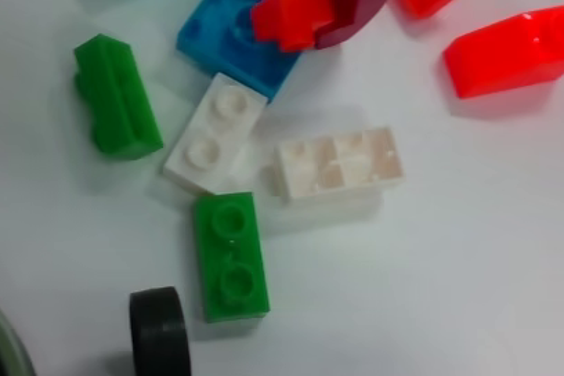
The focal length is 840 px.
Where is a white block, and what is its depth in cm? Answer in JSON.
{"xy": [210, 143], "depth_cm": 22.1}
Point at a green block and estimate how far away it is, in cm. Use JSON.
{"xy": [227, 230], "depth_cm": 21.3}
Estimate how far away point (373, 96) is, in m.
0.240
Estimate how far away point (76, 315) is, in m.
0.213
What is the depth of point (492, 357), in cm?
21.9
